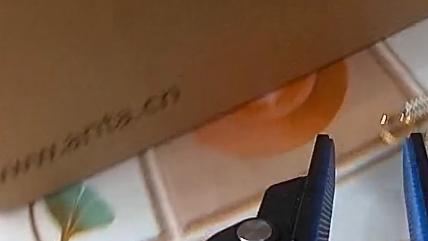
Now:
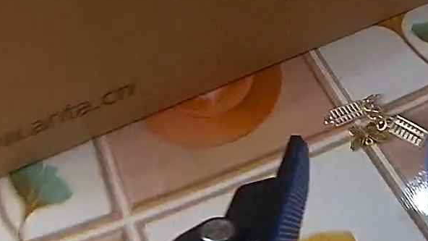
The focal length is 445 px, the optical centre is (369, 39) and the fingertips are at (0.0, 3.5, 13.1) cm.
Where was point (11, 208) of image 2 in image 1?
[47, 234]
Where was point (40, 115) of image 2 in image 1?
[74, 127]
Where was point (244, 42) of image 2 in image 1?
[301, 33]
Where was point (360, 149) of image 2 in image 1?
out of view
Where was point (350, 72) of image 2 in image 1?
[423, 61]
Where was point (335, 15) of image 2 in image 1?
out of view
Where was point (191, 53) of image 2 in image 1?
[247, 48]
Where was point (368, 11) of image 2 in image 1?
out of view
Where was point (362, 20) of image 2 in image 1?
out of view
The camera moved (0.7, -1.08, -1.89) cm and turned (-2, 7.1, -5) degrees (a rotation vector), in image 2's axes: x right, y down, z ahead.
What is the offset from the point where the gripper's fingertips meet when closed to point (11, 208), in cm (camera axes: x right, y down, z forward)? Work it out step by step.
Same point in image 1: (47, 234)
Lens distortion: too large to triangulate
Depth by eye ~ 11.5 cm
Right of the camera ~ -13.2 cm
Down from the camera ~ 6.2 cm
Offset = (right, down, depth) - fingertips = (-13.2, 6.2, 11.5) - (0.0, 3.5, 13.1) = (-13.2, 2.7, -1.6) cm
Between the fingers? no
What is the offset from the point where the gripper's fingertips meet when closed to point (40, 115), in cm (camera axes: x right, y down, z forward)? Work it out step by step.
Same point in image 1: (74, 127)
Lens distortion: too large to triangulate
Depth by eye ~ 11.7 cm
Right of the camera ~ -11.0 cm
Down from the camera ~ 2.5 cm
Offset = (right, down, depth) - fingertips = (-11.0, 2.5, 11.7) - (0.0, 3.5, 13.1) = (-11.0, -1.0, -1.4) cm
Between the fingers? no
